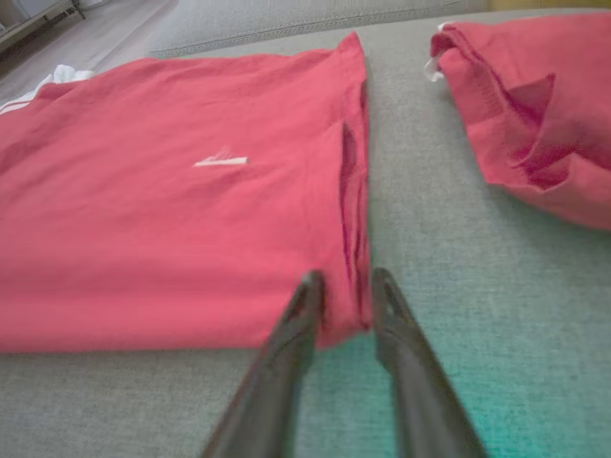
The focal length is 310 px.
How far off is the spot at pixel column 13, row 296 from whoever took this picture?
0.138 m.
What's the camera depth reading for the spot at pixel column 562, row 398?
0.082 m.
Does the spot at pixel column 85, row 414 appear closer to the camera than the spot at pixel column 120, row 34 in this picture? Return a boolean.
True
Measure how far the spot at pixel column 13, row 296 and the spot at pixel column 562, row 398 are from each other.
0.209 m.
